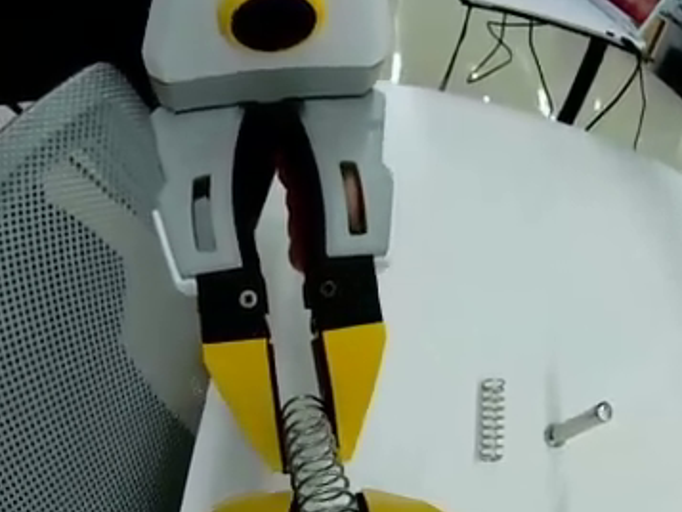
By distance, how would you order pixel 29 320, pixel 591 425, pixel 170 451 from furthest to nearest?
1. pixel 170 451
2. pixel 591 425
3. pixel 29 320

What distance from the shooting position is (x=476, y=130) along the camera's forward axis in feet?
1.377

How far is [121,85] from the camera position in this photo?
0.184 metres

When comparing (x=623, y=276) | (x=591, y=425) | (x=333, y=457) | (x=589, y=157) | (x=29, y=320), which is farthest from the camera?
(x=589, y=157)

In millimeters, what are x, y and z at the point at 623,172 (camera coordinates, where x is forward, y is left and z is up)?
(421, -362, 121)

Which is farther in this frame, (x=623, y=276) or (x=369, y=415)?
(x=623, y=276)

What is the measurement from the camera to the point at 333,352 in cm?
12.4

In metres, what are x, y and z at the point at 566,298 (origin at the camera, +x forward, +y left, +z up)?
(0.291, -0.183, -0.028)

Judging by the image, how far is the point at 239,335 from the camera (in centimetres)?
12.0

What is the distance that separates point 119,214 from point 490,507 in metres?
0.276

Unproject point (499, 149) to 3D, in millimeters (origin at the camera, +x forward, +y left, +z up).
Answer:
(403, -170, 118)

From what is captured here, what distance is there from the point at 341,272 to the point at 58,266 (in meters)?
0.145

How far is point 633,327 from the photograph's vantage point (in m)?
0.281

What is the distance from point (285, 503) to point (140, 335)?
6.56 inches

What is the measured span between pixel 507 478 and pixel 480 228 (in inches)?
7.83

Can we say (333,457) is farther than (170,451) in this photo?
No

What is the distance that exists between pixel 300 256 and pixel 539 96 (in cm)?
152.6

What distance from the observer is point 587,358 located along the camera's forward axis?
26.0 cm

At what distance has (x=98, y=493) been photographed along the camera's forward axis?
164 mm

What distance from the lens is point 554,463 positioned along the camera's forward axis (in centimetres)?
21.1

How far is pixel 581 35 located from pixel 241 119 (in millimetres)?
474

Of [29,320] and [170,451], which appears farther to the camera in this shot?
[170,451]

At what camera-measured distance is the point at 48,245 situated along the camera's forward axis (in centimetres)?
16.2
